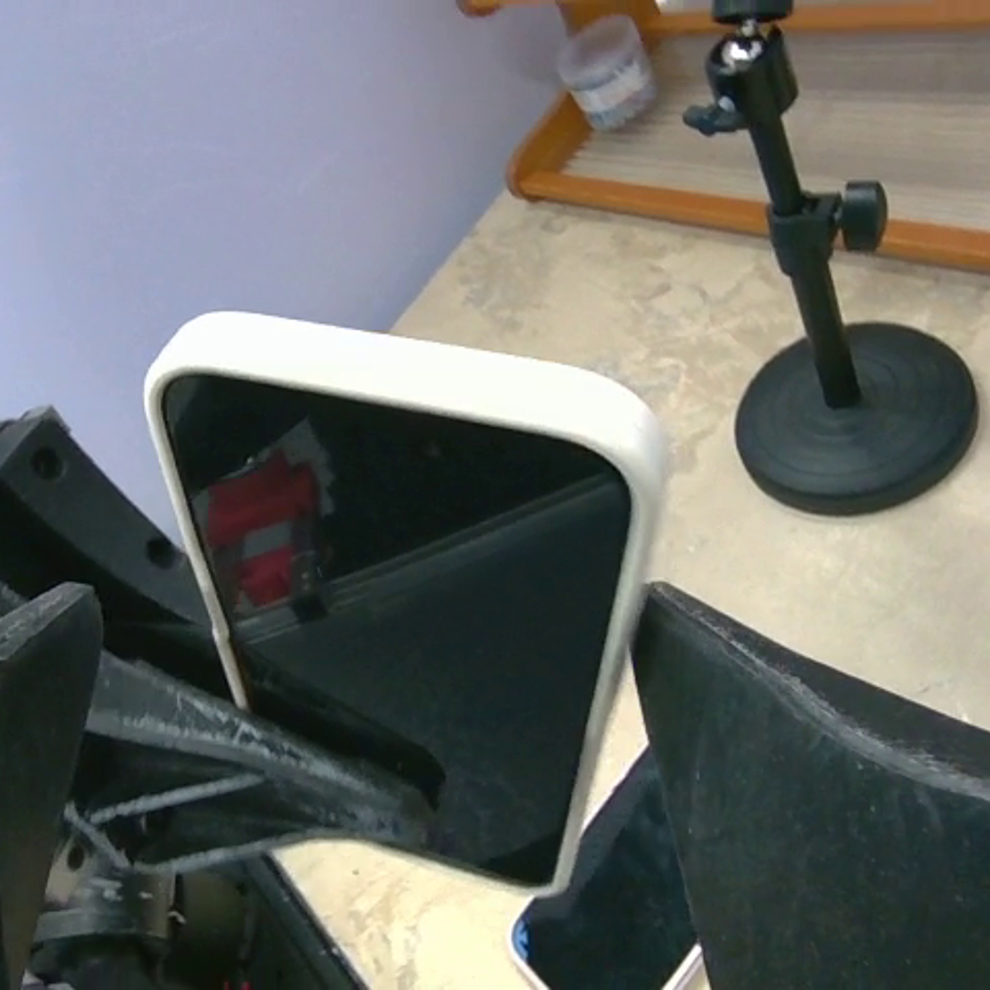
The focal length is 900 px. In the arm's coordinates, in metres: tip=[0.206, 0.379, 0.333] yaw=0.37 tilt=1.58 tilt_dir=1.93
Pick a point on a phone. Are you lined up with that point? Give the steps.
Phone: at (419, 483)
Where the gripper would land if lowered straight down: (364, 601)
Gap right in the picture ~ 0.025 m
Gap up in the picture ~ -0.002 m
Picture right, in the arm's axes = (cos(yaw), sin(yaw)) = (cos(0.37), sin(0.37)) = (0.932, 0.362)
Picture up, in the arm's axes = (-sin(yaw), cos(yaw)) = (-0.362, 0.932)
Move = gap right * picture right + gap up * picture up = 0.025 * (0.932, 0.362) + (-0.002) * (-0.362, 0.932) = (0.024, 0.007) m
Goal = tip + move = (0.206, 0.379) + (0.024, 0.007) = (0.230, 0.386) m
Distance to move = sqrt(0.024**2 + 0.007**2) = 0.025 m
Lined up (within 0.02 m)? 0.025 >= 0.02, so no
